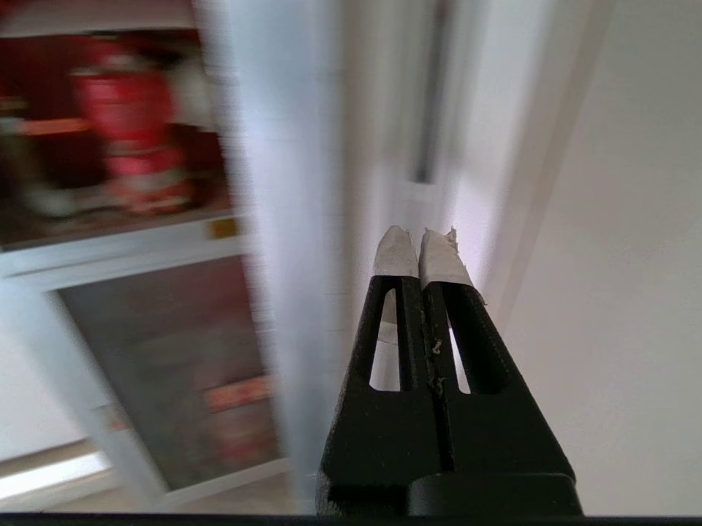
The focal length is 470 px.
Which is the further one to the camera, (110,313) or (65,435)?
(65,435)

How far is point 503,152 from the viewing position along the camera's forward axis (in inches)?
22.22

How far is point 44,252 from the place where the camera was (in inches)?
25.76

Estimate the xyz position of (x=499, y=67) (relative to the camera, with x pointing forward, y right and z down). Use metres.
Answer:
(0.538, 0.170, -0.225)

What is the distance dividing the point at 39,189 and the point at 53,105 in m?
0.12

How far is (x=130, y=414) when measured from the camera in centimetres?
90.6

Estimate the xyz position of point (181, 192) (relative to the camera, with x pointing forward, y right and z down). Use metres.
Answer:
(0.748, -0.260, -0.109)

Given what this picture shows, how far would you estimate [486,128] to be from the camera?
0.58 metres

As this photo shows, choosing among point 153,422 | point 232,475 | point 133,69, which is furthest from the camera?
point 232,475

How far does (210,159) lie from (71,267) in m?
0.25

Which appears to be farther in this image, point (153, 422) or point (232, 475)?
point (232, 475)

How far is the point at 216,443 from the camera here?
106.0 centimetres

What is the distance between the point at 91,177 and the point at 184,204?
0.448ft

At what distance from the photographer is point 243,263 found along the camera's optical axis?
0.76m

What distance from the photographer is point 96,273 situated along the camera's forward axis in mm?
697

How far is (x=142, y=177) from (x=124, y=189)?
0.03 metres

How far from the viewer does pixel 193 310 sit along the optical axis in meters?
0.80

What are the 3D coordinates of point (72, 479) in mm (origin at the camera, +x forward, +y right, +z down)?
(1267, -723, 565)

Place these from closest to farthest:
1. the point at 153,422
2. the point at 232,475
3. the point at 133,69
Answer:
the point at 133,69 → the point at 153,422 → the point at 232,475

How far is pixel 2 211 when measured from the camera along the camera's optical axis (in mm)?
683

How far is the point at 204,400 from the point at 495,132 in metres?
0.74

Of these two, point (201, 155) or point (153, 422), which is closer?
point (201, 155)

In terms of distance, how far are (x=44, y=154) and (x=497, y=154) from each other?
2.051 ft
